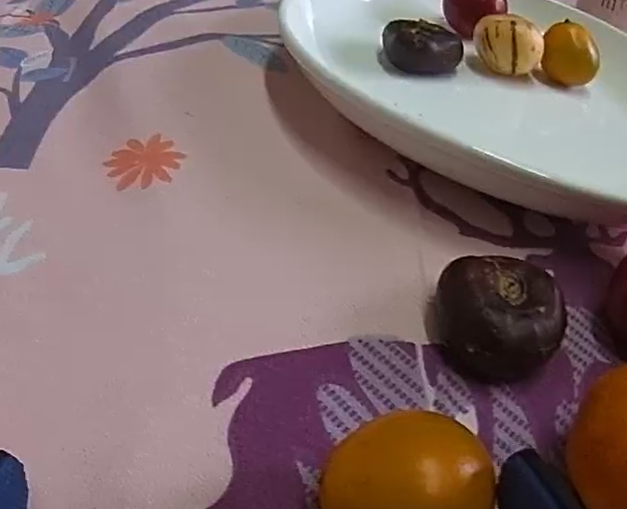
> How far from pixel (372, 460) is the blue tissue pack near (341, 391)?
Not found
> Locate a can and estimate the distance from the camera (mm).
Not in the image
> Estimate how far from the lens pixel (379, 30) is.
324 mm
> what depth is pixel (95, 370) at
152 mm
